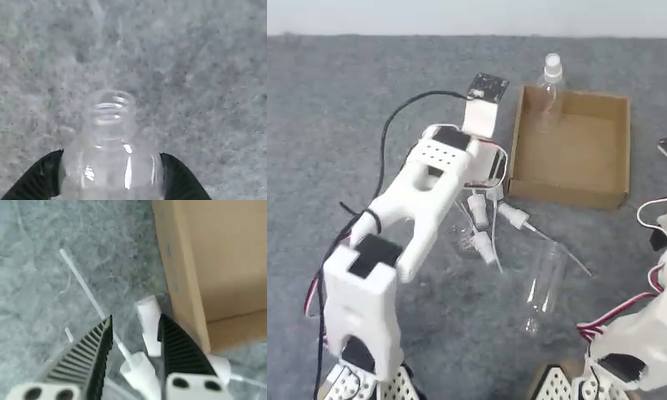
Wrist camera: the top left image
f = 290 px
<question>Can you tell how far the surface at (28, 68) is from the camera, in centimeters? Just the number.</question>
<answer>13.5</answer>
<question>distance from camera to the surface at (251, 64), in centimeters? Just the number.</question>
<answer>14.0</answer>
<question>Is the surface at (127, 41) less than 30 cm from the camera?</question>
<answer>Yes</answer>
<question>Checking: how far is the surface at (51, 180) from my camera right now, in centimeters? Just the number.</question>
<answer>10.9</answer>
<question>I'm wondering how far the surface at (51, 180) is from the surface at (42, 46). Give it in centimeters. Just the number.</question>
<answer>6.1</answer>
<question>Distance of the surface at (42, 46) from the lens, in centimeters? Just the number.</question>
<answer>13.2</answer>
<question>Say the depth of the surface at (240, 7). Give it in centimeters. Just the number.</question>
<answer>13.1</answer>
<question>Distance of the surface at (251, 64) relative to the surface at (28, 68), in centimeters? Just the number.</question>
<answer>10.5</answer>
